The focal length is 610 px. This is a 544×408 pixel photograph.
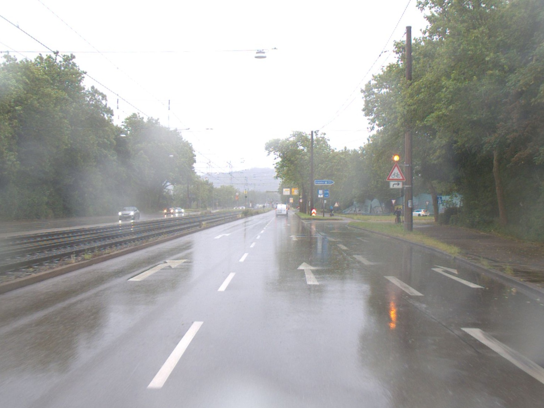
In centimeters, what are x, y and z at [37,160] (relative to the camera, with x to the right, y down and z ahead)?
(-2469, -434, 6514)

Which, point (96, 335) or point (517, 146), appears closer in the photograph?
point (96, 335)

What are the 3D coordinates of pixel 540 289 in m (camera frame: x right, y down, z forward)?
(5.09, 1.54, 11.43)

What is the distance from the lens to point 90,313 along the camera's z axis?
896 cm

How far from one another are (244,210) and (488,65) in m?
53.1

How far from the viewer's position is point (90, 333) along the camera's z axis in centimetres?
754

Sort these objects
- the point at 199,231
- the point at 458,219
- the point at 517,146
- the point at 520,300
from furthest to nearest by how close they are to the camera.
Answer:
the point at 458,219
the point at 199,231
the point at 517,146
the point at 520,300

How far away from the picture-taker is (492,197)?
37.1 meters

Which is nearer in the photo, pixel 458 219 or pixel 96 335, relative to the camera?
pixel 96 335

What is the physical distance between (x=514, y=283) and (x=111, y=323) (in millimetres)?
8753

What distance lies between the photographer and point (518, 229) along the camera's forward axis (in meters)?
29.8

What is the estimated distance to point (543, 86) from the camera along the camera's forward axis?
22.8m

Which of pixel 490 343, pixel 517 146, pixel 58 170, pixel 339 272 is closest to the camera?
pixel 490 343

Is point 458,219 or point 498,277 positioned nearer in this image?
point 498,277

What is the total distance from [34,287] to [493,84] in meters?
23.0

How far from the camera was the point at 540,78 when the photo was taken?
81.4 ft

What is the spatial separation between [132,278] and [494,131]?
2021 cm

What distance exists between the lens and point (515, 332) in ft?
25.4

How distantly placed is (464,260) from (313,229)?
59364 mm

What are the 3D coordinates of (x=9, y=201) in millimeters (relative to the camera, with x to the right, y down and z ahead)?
(-24723, -189, 58406)

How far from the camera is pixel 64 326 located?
26.3ft

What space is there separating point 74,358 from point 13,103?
5113 centimetres

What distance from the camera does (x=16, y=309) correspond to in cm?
918
